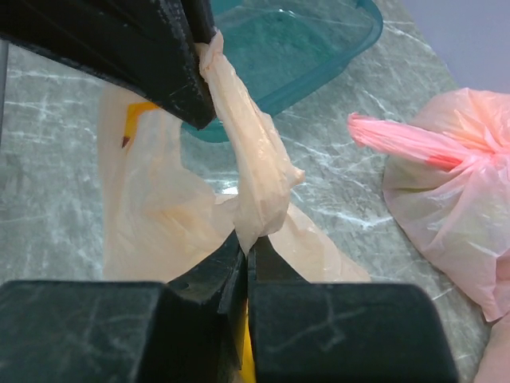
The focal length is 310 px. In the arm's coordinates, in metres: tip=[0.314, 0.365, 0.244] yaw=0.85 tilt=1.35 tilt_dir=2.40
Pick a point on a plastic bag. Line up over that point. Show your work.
Plastic bag: at (447, 183)
Where the gripper would land: (249, 228)
Gap right in the picture ≈ 0.226 m
Gap up in the picture ≈ 0.115 m
Picture right, in the arm's axes = (cos(yaw), sin(yaw)) = (cos(0.85), sin(0.85)) = (0.660, 0.751)
Picture up, in the arm's axes = (-sin(yaw), cos(yaw)) = (-0.751, 0.660)
Move = gap right × picture right + gap up × picture up = 0.226 × (0.660, 0.751) + 0.115 × (-0.751, 0.660) = (0.063, 0.246) m
Goal = tip + move = (0.314, 0.365) + (0.063, 0.246) = (0.377, 0.611) m
Distance to move = √(0.063² + 0.246²) = 0.254 m
Lined up before the move (within 0.02 m)? 0.254 ≥ 0.02, so no
